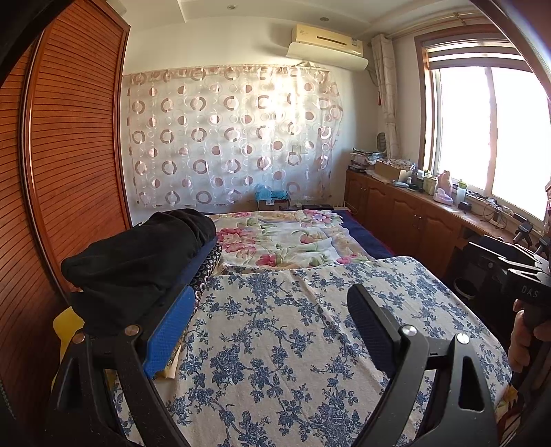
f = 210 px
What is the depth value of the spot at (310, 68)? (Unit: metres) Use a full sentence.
Along the camera's viewing axis, the spot at (310, 68) is 1.70 m out.
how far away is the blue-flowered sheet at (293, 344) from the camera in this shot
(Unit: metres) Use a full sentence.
The distance from the camera to the blue-flowered sheet at (293, 344) comes out to 0.29 m.
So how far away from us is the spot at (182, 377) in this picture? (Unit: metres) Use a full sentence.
The spot at (182, 377) lies at roughly 0.22 m from the camera.
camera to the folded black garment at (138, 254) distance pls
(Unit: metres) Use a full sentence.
The distance from the camera to the folded black garment at (138, 254) is 0.22 m.
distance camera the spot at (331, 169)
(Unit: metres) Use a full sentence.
The distance between the lens and the spot at (331, 169) is 2.19 m.
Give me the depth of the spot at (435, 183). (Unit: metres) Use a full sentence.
Measured from the camera, the spot at (435, 183) is 1.34 m away.
